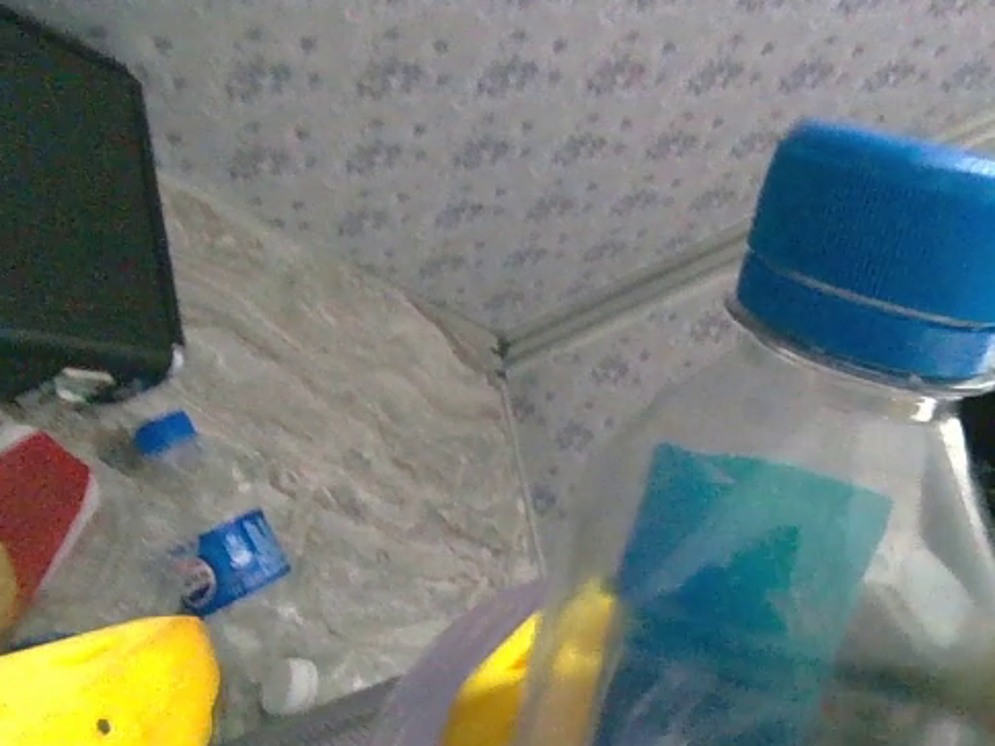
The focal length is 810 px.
[request] Which of the blue cap @ x=895, y=249 or the blue-labelled bottle @ x=782, y=650 sits with a smaller gap to the image's lower border?
[A] the blue-labelled bottle
[B] the blue cap
[reply] [A] the blue-labelled bottle
[request] Rotating the picture 90 degrees counterclockwise, which would sit farther left, the blue cap @ x=895, y=249 or the blue-labelled bottle @ x=782, y=650?
[A] the blue-labelled bottle
[B] the blue cap
[reply] [B] the blue cap
[request] Suppose the image is mirrored across its horizontal midline. Is the blue-labelled bottle @ x=782, y=650 then left or right of centre?
[A] right
[B] left
[reply] [A] right
